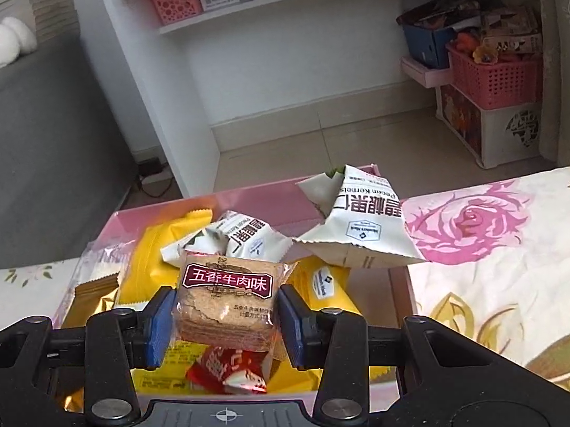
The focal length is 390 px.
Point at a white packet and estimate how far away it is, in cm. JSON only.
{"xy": [363, 231], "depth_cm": 20.6}
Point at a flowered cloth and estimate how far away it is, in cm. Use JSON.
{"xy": [538, 269], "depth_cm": 21.6}
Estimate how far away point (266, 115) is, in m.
1.17
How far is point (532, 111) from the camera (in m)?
0.68
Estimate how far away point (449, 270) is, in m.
0.25
